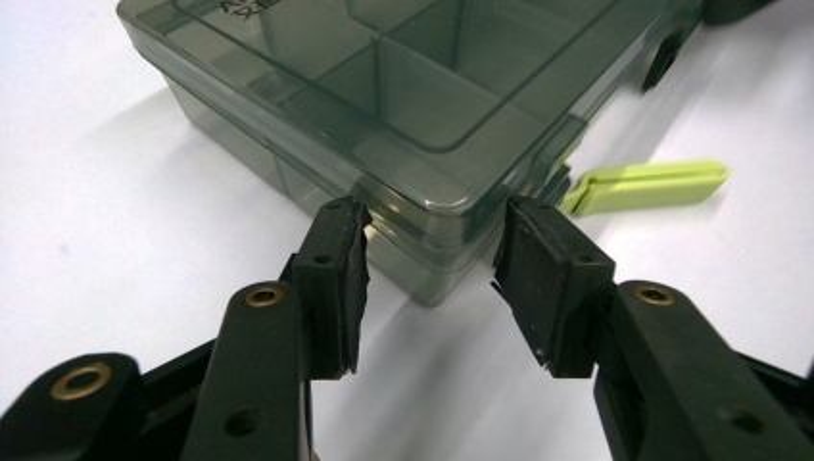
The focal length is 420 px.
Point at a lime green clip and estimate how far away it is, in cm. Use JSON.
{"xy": [653, 183], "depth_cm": 14.3}
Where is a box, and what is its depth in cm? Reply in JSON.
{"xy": [423, 125], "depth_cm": 9.9}
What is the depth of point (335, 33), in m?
0.12
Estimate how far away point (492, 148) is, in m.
0.10
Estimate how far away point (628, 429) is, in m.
0.06
